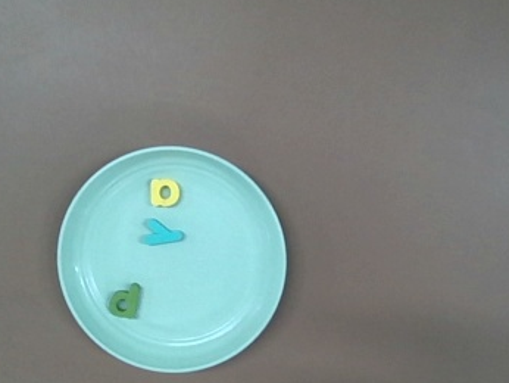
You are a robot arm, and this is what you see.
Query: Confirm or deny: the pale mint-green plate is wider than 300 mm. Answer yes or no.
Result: no
